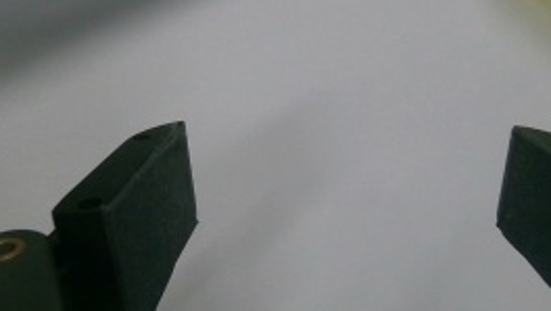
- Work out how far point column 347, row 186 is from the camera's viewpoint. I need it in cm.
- around 17.5 centimeters
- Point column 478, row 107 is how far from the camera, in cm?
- around 21.0 centimeters
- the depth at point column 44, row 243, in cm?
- around 7.4 centimeters
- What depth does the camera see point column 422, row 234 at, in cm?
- around 17.5 centimeters
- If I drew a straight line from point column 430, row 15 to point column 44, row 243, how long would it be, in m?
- around 0.211 meters
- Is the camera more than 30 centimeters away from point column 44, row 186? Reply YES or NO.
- NO
